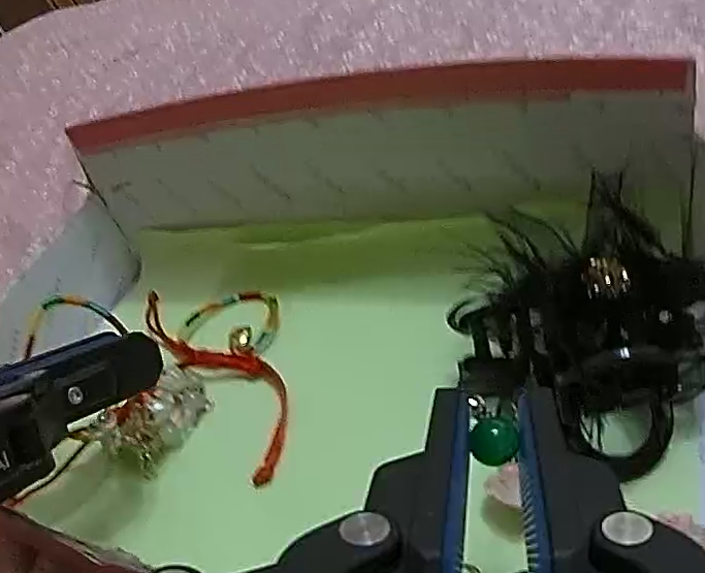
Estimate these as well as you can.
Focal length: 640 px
[request] Give the depth of the surface at (593,418) relative to the camera. Measure in cm. Digits only.
[reply] 16
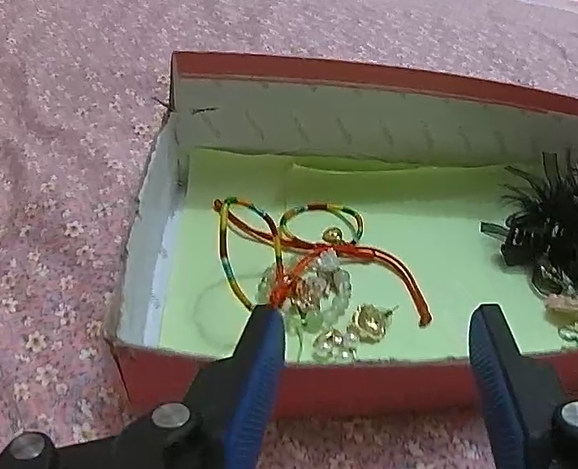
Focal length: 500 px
[request] Give the depth of the surface at (281,1) relative to the camera. Measure in cm. Digits only.
[reply] 53
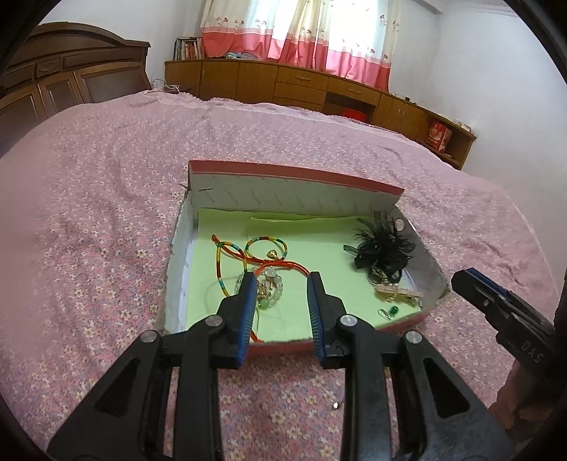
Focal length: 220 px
[request] Give the depth of the surface at (385,91) relative to the camera. Measure in cm. Digits only.
[reply] 200
